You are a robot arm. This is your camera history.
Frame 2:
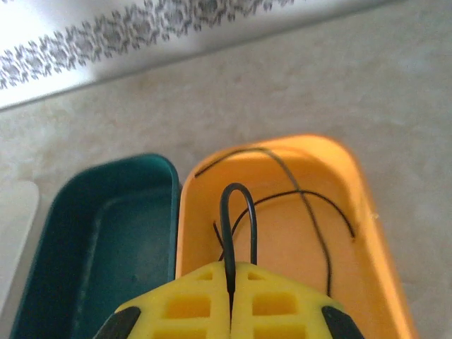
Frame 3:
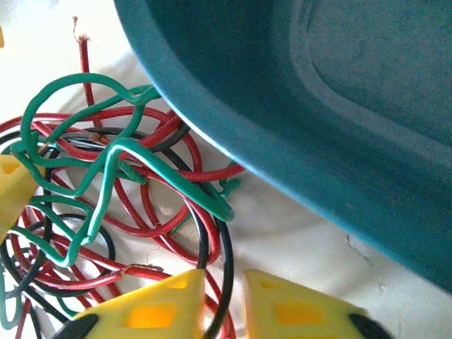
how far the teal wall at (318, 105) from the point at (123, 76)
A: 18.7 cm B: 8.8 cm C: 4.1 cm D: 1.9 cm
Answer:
B
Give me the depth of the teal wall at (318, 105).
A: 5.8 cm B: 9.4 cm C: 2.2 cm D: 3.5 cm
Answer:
B
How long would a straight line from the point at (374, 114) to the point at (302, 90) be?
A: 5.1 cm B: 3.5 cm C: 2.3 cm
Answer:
C
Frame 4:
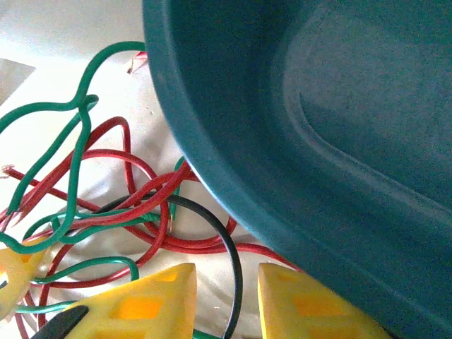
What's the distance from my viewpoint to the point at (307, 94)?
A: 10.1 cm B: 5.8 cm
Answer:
A
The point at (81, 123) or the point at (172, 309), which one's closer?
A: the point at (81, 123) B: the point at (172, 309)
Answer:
B
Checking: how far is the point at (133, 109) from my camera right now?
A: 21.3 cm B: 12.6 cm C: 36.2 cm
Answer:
B
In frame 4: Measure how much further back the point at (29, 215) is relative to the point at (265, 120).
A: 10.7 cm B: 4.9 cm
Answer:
B
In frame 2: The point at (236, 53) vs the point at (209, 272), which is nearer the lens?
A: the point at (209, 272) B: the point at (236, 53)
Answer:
A
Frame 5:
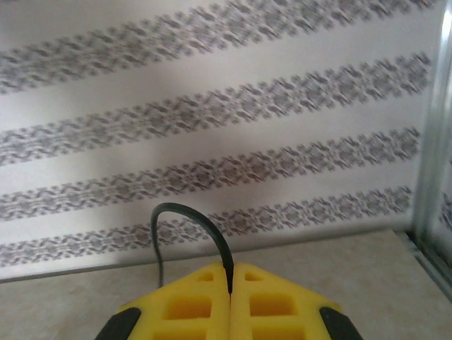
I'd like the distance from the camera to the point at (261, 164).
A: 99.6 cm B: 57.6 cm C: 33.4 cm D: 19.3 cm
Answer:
B
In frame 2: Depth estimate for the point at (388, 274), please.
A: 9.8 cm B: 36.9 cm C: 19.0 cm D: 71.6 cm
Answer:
C
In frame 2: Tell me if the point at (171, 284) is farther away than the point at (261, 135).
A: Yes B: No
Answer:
B
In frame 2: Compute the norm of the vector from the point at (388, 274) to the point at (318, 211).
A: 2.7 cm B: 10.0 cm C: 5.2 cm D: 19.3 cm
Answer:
B
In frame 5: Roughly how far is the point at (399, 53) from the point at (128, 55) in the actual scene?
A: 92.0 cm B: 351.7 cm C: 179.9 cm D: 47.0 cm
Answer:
D
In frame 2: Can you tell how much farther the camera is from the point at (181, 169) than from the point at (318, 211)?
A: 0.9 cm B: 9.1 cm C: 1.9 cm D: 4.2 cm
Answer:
B
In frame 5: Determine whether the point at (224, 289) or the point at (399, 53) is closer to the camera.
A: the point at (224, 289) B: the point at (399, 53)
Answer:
A
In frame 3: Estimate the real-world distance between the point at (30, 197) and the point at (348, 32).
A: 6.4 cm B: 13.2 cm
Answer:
B
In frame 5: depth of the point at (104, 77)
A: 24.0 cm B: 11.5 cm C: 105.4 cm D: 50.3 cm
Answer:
D
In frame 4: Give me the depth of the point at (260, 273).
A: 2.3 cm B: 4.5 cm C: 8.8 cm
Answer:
C
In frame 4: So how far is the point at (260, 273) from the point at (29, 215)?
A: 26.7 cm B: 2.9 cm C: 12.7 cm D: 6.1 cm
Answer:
C
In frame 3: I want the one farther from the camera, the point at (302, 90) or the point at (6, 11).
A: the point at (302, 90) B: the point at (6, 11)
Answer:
B
